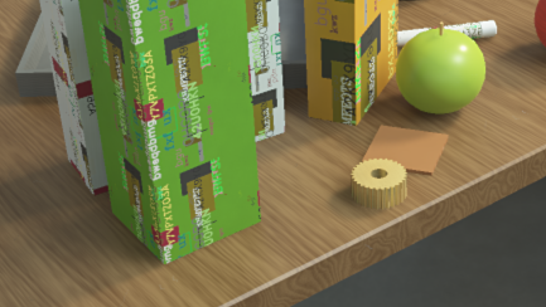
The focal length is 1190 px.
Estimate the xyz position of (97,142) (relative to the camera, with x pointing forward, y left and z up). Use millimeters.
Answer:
(845, 126, 8)

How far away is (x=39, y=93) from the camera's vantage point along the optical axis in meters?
0.991

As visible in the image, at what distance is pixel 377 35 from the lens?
93.0 centimetres

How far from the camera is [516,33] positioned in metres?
1.037

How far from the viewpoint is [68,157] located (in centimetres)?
90.4

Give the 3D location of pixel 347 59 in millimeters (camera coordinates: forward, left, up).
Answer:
(897, -55, 70)

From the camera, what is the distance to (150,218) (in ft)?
2.573

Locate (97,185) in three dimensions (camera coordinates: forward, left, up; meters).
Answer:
(0.863, 0.128, -0.024)

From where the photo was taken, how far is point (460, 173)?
86.7 cm

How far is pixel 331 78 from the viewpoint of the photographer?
912 millimetres

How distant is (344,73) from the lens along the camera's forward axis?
904 mm

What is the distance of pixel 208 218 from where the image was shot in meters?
0.799
